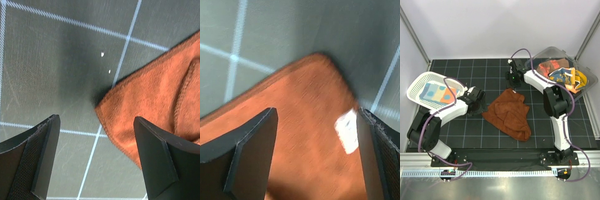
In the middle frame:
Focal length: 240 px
the towel at (300, 109) range from camera:
7.2 inches
viewer distance to the spot at pixel (257, 35):
6.7 inches
estimated 3D distance, the towel at (300, 109) to the spot at pixel (360, 44):
2.6 inches
range to the spot at pixel (337, 122):
7.1 inches
the spot at pixel (341, 56) to the spot at pixel (211, 7) straight line:
3.9 inches
the spot at pixel (326, 105) depth estimate:
7.0 inches
